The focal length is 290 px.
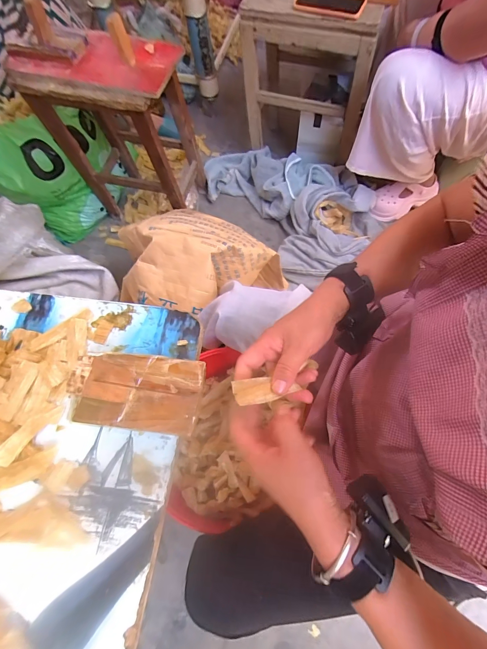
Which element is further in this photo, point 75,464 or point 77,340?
point 77,340

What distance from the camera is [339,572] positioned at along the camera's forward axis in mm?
222

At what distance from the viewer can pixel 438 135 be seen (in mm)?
757

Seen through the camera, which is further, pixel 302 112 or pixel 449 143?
pixel 302 112

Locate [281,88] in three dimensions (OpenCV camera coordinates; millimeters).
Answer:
(188, -1024, 1344)

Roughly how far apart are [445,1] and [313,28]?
288 millimetres

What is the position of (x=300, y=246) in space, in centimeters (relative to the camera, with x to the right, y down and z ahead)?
(20.0, -24.8, 95.6)

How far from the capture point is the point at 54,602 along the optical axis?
30.3cm

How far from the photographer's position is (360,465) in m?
0.338

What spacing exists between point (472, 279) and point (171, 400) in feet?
1.064

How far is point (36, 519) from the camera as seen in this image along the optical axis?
0.333 metres

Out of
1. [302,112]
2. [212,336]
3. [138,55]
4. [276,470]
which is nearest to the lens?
[276,470]

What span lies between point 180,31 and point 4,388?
5.317ft

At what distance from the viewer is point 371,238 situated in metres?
0.962

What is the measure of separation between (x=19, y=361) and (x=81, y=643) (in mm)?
308

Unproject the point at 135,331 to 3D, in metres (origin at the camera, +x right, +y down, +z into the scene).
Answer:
(-0.139, 0.013, 0.417)

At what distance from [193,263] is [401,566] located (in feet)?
1.926

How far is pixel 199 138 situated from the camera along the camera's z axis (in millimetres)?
1249

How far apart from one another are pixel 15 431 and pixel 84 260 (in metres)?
0.565

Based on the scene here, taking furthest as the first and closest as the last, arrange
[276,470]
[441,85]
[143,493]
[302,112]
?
[302,112]
[441,85]
[143,493]
[276,470]

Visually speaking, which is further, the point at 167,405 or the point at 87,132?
the point at 87,132

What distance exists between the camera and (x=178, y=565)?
0.713m

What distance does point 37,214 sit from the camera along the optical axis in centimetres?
80.4
